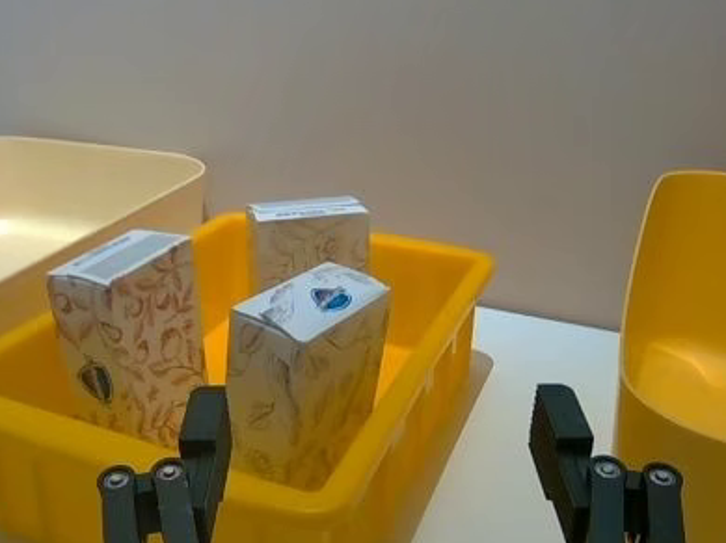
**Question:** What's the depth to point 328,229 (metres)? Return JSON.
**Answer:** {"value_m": 0.382}

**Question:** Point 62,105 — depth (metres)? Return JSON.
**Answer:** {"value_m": 0.606}

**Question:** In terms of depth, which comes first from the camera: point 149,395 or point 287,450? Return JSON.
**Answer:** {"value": "point 287,450"}

